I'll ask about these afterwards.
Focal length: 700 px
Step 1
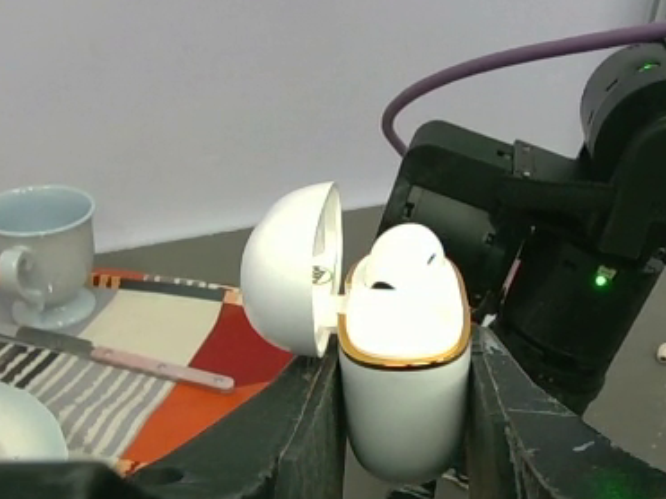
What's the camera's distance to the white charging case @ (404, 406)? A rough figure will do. Approximately 11 centimeters.
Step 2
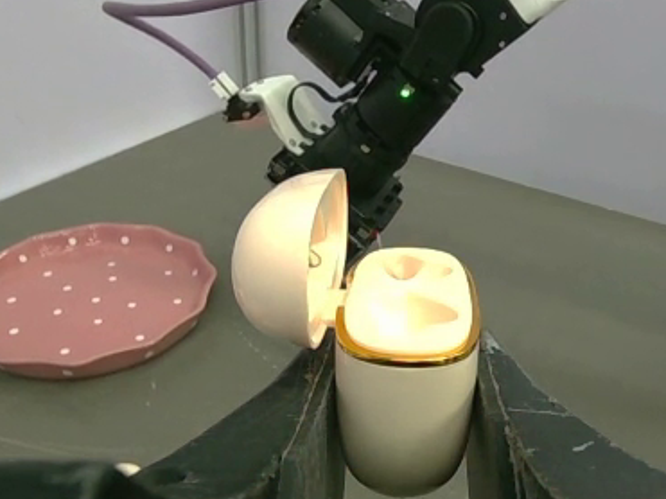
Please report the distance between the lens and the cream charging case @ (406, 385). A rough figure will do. Approximately 10 centimeters.
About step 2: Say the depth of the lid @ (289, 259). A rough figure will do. Approximately 10 centimeters.
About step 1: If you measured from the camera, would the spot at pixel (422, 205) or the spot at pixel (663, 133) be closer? The spot at pixel (663, 133).
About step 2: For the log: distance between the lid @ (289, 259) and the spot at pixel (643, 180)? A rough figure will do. Approximately 77 centimeters.
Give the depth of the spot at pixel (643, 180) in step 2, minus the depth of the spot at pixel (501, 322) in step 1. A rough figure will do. 48 centimeters.
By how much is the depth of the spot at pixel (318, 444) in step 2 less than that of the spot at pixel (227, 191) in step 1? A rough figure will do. 68 centimeters.
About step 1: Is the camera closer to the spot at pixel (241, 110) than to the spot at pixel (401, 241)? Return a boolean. False
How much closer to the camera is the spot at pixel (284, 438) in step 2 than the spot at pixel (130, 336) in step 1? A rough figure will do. 49 centimeters.
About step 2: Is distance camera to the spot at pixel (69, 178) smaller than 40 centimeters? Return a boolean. False
